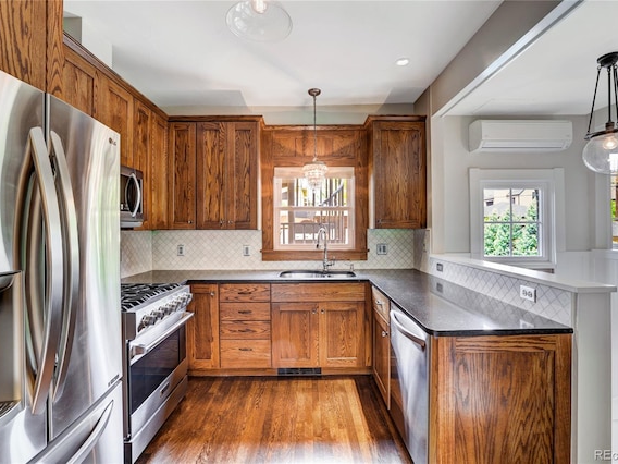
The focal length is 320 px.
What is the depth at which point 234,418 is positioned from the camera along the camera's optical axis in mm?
2305

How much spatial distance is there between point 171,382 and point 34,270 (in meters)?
1.81

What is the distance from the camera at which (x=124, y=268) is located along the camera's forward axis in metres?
2.98

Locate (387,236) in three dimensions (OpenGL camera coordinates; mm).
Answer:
(881, -54, -3524)

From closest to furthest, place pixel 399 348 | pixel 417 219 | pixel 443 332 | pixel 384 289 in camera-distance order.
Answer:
1. pixel 443 332
2. pixel 399 348
3. pixel 384 289
4. pixel 417 219

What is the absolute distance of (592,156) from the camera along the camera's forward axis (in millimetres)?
2160

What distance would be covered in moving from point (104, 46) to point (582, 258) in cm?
470

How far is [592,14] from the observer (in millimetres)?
1699

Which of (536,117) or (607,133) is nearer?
(607,133)

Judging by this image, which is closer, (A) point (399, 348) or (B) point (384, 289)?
(A) point (399, 348)

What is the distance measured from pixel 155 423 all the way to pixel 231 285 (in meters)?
1.15

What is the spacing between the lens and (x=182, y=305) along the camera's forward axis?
2488mm

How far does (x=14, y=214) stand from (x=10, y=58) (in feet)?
1.59

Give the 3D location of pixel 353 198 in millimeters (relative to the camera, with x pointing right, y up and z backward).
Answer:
(493, 368, -3522)

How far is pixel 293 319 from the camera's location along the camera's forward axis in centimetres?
290

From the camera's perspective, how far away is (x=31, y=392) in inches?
33.4

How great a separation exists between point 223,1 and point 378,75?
1419mm

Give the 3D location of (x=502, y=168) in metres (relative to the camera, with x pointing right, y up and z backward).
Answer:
(2.01, 0.66, -3.27)

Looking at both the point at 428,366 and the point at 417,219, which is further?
the point at 417,219

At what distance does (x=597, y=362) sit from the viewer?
142cm

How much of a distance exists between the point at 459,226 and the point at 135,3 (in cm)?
315

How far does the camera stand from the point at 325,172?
3311 millimetres

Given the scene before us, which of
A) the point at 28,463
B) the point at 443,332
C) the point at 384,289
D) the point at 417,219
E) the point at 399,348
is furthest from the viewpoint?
the point at 417,219
